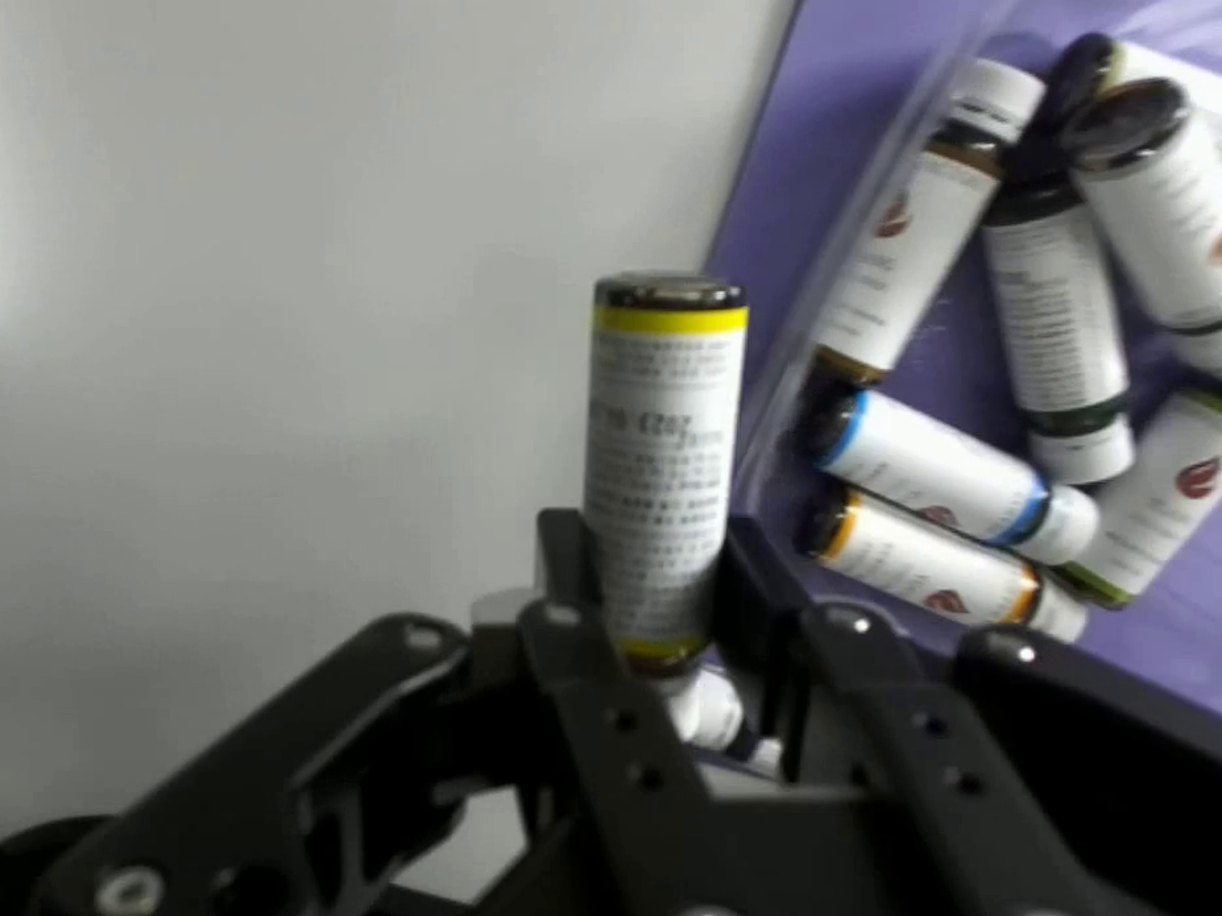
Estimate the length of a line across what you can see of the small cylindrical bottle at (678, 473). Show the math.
Physical size ≈ 2.3 cm
Endpoints: (585, 466), (731, 478)
Size in pixels = √((731 - 585)² + (478 - 466)²) = 146 px
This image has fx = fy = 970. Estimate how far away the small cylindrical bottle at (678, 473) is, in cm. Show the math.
Distance from the camera = focal length × physical size / size in pixels = 970 × 2.3 / 146 = 15.3 cm
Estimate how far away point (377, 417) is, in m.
0.278
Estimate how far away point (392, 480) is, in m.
0.284
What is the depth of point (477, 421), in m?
0.276
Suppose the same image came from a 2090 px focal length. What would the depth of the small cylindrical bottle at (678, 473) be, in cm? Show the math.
Distance from the camera = focal length × physical size / size in pixels = 2090 × 2.3 / 146 = 32.9 cm
